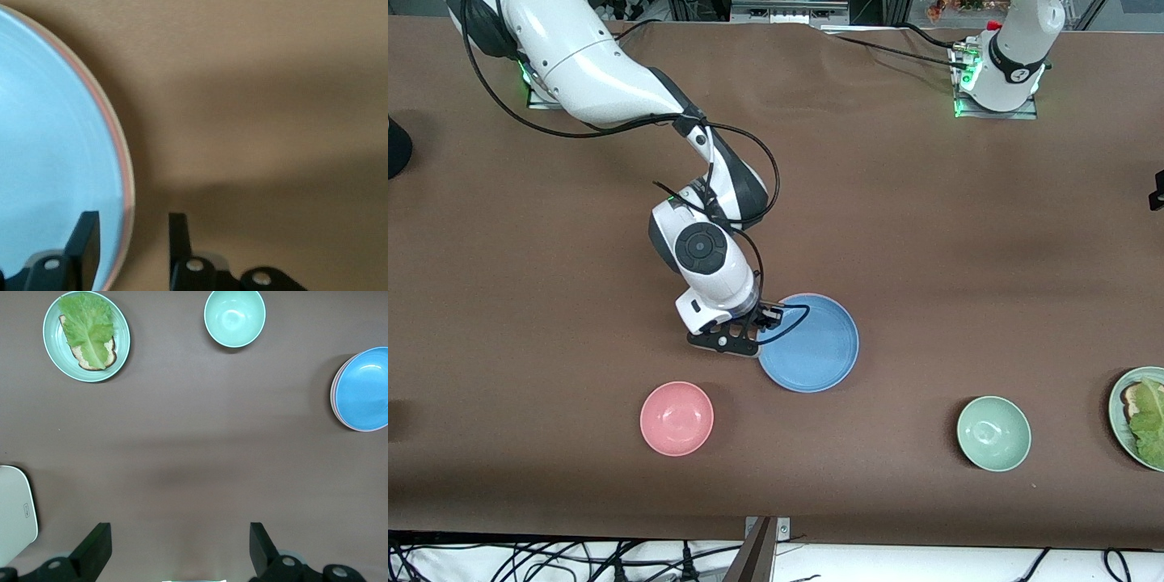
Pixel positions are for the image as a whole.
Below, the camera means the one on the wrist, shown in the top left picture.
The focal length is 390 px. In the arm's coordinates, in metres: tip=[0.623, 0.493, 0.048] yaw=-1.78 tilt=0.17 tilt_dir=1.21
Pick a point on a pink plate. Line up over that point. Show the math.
Pink plate: pixel (126, 185)
Where the gripper would land: (155, 195)
Gap right in the picture ≈ -0.009 m
Gap up in the picture ≈ 0.014 m
Picture right, in the arm's axes = (cos(yaw), sin(yaw)) = (cos(-1.78), sin(-1.78)) = (-0.208, -0.978)
Picture up, in the arm's axes = (-sin(yaw), cos(yaw)) = (0.978, -0.208)
Move = gap right × picture right + gap up × picture up = -0.009 × (-0.208, -0.978) + 0.014 × (0.978, -0.208) = (0.016, 0.006) m
Goal = tip + move = (0.623, 0.493) + (0.016, 0.006) = (0.639, 0.499) m
Length of the move = √(0.016² + 0.006²) = 0.017 m
Lined up before the move (within 0.02 m)? 0.017 < 0.02, so yes
